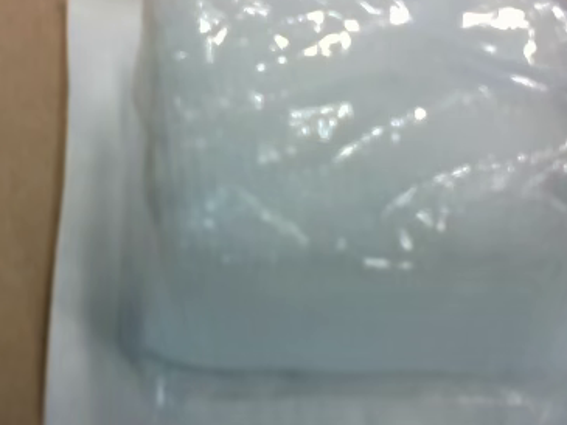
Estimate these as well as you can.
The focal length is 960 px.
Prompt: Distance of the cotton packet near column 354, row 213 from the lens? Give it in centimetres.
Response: 9.0 centimetres

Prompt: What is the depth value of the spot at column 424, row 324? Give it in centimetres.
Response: 9.7 centimetres

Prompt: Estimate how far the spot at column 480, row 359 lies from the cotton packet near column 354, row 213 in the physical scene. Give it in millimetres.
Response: 25 millimetres

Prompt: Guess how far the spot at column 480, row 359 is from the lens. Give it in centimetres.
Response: 10.4 centimetres

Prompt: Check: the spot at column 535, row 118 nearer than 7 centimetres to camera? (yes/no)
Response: No

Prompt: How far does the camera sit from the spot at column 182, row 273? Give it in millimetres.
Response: 92 millimetres

